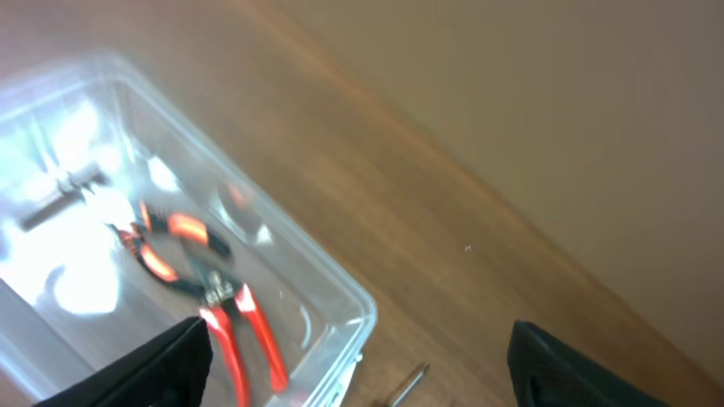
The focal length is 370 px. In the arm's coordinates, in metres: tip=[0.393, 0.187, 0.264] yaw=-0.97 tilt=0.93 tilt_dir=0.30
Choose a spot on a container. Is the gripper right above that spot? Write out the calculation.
Container: at (88, 119)
Spot straight below the gripper: (245, 363)
Gap right in the picture ≈ -0.179 m
Gap up in the picture ≈ 0.218 m
Picture right, in the arm's axes = (cos(yaw), sin(yaw)) = (cos(-0.97), sin(-0.97)) = (0.565, -0.825)
Picture up, in the arm's axes = (-sin(yaw), cos(yaw)) = (0.825, 0.565)
Move = gap right * picture right + gap up * picture up = -0.179 * (0.565, -0.825) + 0.218 * (0.825, 0.565) = (0.079, 0.271) m
New position = tip + move = (0.393, 0.187) + (0.079, 0.271) = (0.472, 0.458) m
Length of the move = sqrt(0.079^2 + 0.271^2) = 0.282 m
Lined up (within 0.02 m)? 0.282 >= 0.02, so no
